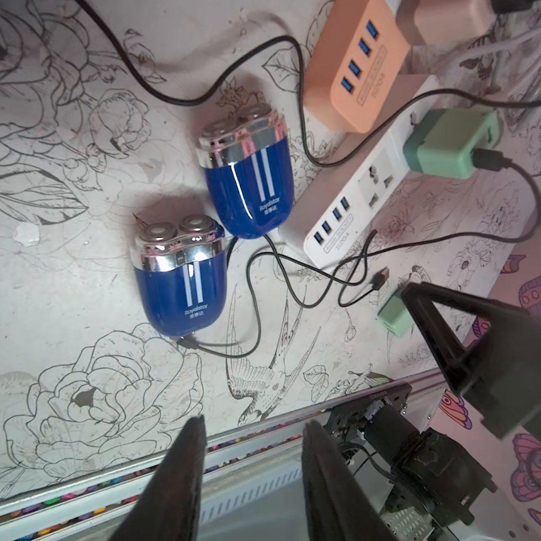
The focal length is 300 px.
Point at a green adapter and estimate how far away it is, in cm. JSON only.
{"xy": [451, 132], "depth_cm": 21.7}
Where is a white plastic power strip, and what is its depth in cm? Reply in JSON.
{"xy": [334, 211], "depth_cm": 23.3}
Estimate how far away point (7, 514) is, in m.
0.218
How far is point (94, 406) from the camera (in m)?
0.219
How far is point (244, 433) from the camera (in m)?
0.327
